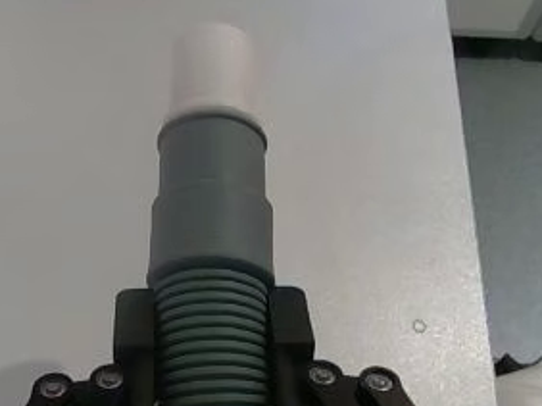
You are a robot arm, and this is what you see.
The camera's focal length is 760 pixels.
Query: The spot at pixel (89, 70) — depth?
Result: 32.2 cm.
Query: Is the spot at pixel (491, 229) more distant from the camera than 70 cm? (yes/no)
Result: Yes.
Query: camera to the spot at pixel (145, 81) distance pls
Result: 32.4 cm.
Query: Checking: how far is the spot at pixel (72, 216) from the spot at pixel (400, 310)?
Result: 12.6 cm.
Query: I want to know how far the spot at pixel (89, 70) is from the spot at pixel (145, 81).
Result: 2.5 cm.
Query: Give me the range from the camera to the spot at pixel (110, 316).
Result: 25.1 cm.
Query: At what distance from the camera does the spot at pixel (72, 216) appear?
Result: 27.4 cm.
